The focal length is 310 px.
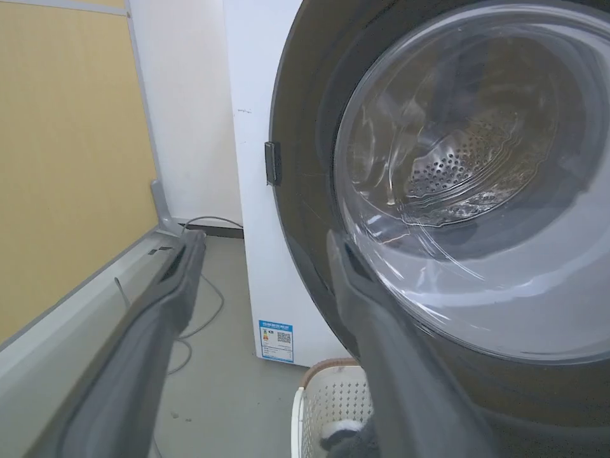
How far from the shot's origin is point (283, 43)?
380 mm

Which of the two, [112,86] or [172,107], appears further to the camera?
[172,107]

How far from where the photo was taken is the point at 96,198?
846 millimetres

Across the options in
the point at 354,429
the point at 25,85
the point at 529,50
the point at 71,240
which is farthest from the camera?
the point at 71,240

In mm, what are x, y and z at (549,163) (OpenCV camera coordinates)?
(320, -86, 427)

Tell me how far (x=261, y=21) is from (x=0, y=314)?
32.51 inches

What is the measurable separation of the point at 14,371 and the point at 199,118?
0.87 meters

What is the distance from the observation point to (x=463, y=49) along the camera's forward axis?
1.217 feet

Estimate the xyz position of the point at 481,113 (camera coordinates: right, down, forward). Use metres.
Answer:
(0.229, -0.150, 0.420)

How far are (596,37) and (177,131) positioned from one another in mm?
1043

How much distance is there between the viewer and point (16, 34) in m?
0.58

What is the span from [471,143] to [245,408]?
0.61 meters

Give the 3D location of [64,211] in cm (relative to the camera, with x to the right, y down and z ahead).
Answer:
(-64.1, -4.5, 75.2)

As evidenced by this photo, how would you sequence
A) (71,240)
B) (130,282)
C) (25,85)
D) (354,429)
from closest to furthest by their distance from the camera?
(354,429), (25,85), (71,240), (130,282)

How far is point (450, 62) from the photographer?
38.2cm

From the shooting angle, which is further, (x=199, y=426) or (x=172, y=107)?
(x=172, y=107)

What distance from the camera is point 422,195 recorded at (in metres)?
0.48

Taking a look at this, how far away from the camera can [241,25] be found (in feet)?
1.24

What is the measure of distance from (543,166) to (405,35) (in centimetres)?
25.4

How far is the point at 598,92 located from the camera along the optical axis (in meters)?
0.37

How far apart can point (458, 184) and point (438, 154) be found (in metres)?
0.05

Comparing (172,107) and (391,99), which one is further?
(172,107)

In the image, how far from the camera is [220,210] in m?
1.16
